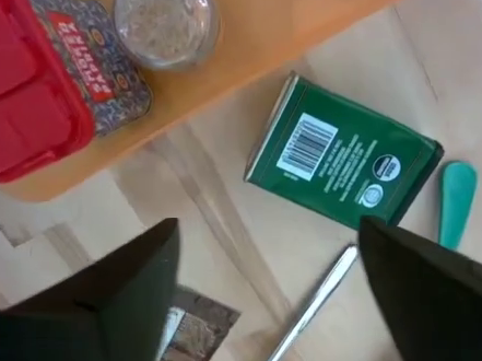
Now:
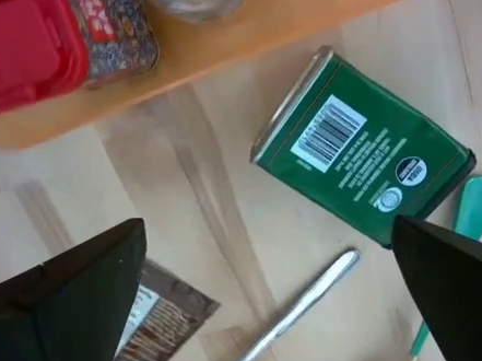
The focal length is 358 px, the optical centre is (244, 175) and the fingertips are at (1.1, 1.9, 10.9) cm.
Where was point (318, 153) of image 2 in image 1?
[301, 164]
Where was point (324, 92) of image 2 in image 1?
[296, 111]
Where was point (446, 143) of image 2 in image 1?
[413, 139]
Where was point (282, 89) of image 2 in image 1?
[264, 112]
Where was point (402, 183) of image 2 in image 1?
[381, 179]
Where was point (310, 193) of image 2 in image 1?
[301, 200]
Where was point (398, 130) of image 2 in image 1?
[367, 134]
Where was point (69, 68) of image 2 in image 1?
[79, 131]
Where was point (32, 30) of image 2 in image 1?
[46, 107]
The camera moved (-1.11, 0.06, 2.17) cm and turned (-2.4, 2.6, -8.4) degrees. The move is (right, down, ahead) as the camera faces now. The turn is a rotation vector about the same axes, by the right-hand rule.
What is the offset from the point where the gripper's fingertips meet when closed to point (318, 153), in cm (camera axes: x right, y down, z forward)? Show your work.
Match in image 1: (301, 164)
Lens distortion: small
With the camera's turn undone = (301, 164) rotated by (2.4, -2.6, 8.4) degrees = (287, 156)
Parallax in x = 287 - 318 = -31 px
Pixels from centre = 287 - 244 = 43 px
Depth = (focal length * move right - pixels from centre * move ahead) / parallax = (358 * (-1.11) - 43 * 2.17) / (-31) = (-397.38 - 93.31) / (-31) = -490.69 / (-31) = 15.8 cm
Right of the camera = (x - centre x) * depth / focal length = (318 - 244) * 15.8 / 358 = 3.3 cm
Down from the camera = (y - centre y) * depth / focal length = (153 - 175) * 15.8 / 358 = -1.0 cm
From the fingertips = (right, down, depth) - fingertips = (3.3, -1.0, 15.8) - (1.1, 1.9, 10.9) = (2.2, -2.9, 4.9) cm
Is that point where the fingertips would close? no
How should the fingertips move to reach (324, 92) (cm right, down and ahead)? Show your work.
Match in image 1: (296, 111)
Lens distortion: small
With the camera's turn undone = (296, 111) rotated by (2.4, -2.6, 8.4) degrees = (290, 103)
Parallax in x = 290 - 324 = -34 px
Pixels from centre = 290 - 244 = 46 px
Depth = (focal length * move right - pixels from centre * move ahead) / parallax = (358 * (-1.11) - 46 * 2.17) / (-34) = (-397.38 - 99.82) / (-34) = -497.2 / (-34) = 14.6 cm
Right of the camera = (x - centre x) * depth / focal length = (324 - 244) * 14.6 / 358 = 3.3 cm
Down from the camera = (y - centre y) * depth / focal length = (92 - 175) * 14.6 / 358 = -3.4 cm
From the fingertips = (right, down, depth) - fingertips = (3.3, -3.4, 14.6) - (1.1, 1.9, 10.9) = (2.2, -5.3, 3.7) cm
Is that point where the fingertips would close? no
